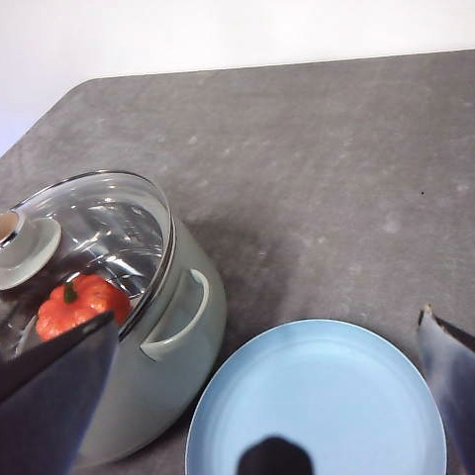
Is a small rightward camera yaw a good way to centre the orange pumpkin @ (81, 303)?
no

Hit the plate @ (316, 406) sideways toward the nearest side edge of the frame. Which way is that, right or left?
right

Splitting the photo down the middle, which half would be wrong to throw away if the orange pumpkin @ (81, 303) is needed, left or right?
left

